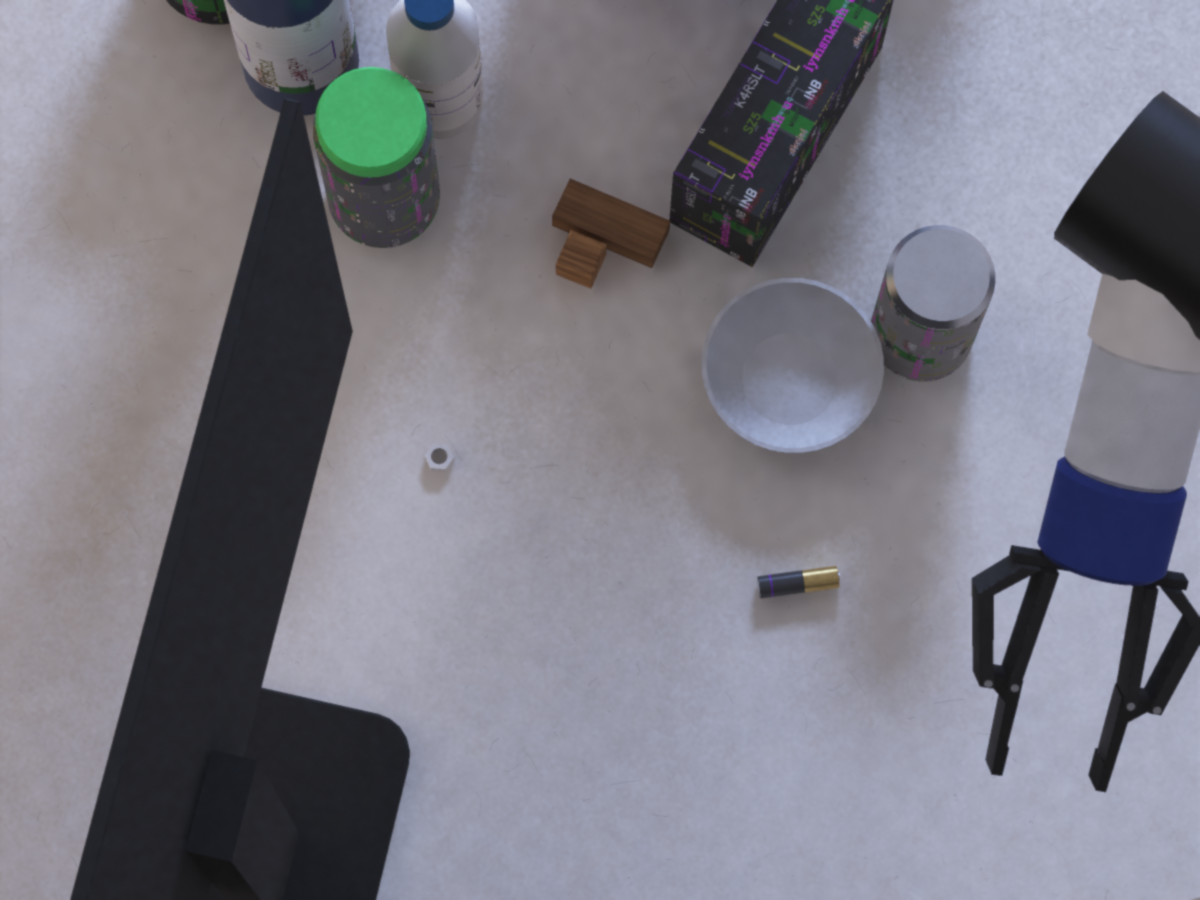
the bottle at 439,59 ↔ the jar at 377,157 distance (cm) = 8
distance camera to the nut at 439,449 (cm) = 206
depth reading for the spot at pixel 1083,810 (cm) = 201
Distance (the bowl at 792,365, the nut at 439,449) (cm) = 23
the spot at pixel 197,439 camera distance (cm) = 153
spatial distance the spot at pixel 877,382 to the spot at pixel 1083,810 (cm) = 29
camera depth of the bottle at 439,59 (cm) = 200
